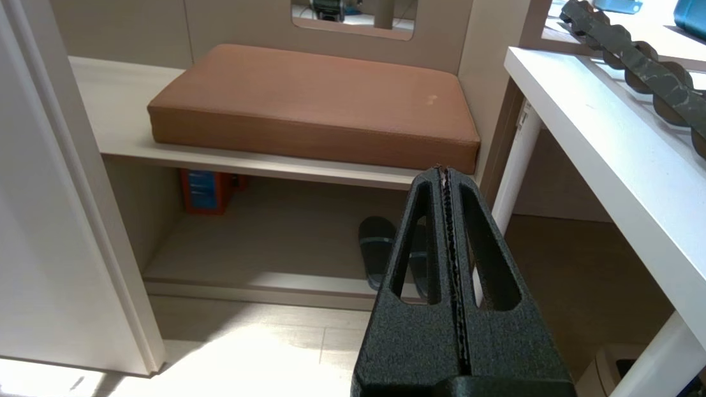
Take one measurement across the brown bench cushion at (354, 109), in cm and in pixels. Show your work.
Real span ≈ 64.8 cm
Edges: (162, 90), (473, 122)
Apparent span = √((473 − 162)² + (122 − 90)²) = 313 px
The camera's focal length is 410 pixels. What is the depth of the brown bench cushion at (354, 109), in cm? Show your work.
Distance = focal length × real span ÷ apparent span = 410 × 64.8 ÷ 313 = 84.9 cm
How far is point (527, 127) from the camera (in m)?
0.687
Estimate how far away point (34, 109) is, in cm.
51.5
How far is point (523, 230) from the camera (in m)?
1.386
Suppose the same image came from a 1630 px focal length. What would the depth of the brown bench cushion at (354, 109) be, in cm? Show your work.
Distance = focal length × real span ÷ apparent span = 1630 × 64.8 ÷ 313 = 337.5 cm
